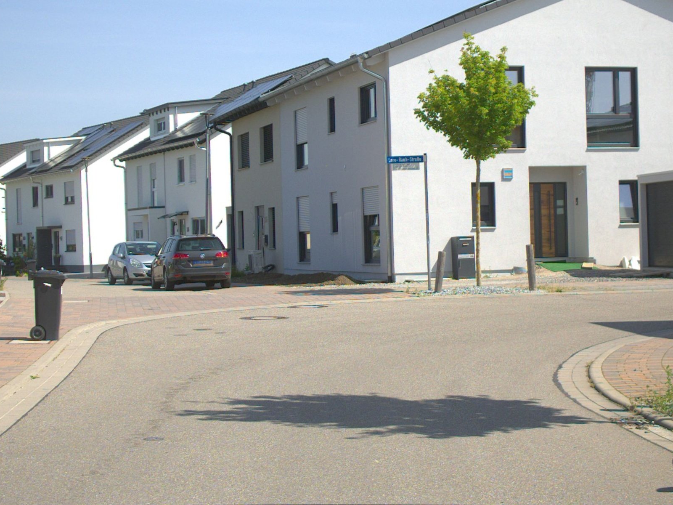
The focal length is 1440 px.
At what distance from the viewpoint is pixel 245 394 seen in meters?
13.7

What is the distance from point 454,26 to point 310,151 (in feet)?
34.4

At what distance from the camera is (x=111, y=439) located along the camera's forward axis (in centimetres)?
1077

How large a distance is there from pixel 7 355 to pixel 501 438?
8374 millimetres

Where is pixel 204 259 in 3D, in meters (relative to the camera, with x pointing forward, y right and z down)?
(37.75, -3.45, 0.17)

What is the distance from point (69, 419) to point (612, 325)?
41.2 feet

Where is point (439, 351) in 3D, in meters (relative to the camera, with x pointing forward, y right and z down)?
(18.36, 1.31, 1.26)

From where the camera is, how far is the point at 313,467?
30.8ft

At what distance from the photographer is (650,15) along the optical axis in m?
39.6

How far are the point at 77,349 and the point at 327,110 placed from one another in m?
26.6

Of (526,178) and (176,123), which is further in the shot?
(176,123)

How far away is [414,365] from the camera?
651 inches

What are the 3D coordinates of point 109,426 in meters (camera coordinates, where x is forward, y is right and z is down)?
(11.39, -1.80, 1.36)

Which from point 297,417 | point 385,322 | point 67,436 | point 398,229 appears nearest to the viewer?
point 67,436

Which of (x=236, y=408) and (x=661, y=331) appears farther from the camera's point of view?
(x=661, y=331)

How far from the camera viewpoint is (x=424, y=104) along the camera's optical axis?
37.8 meters

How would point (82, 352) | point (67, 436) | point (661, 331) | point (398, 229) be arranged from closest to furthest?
point (67, 436) → point (82, 352) → point (661, 331) → point (398, 229)

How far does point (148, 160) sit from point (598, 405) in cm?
6179

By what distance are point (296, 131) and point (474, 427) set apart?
3730cm

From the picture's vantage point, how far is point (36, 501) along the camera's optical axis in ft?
26.9

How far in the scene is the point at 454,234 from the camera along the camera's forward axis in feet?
125

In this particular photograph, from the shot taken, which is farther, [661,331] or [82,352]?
[661,331]

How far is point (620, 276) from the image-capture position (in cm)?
3676
